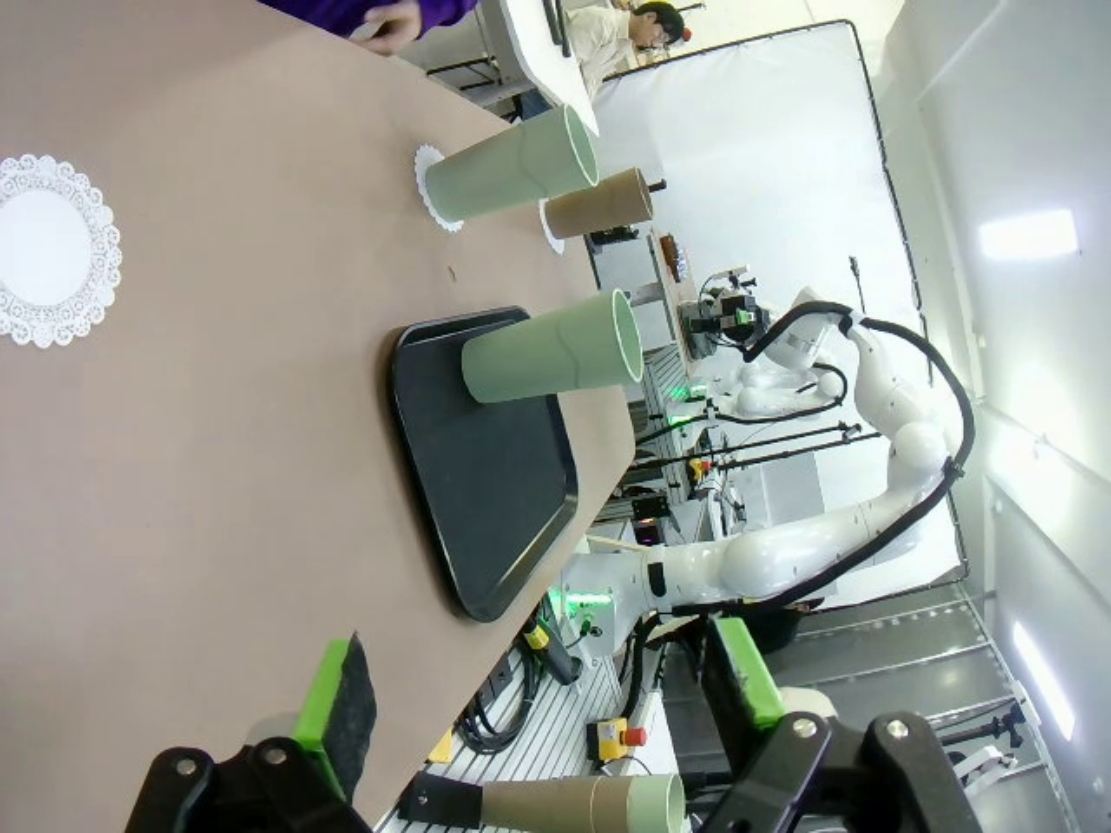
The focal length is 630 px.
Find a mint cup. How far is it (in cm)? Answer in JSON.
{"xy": [580, 346], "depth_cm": 53.7}
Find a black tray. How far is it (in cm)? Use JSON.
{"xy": [492, 467], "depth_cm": 61.2}
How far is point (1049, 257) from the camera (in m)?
2.33
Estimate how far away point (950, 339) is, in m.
3.52
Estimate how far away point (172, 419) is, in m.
0.29
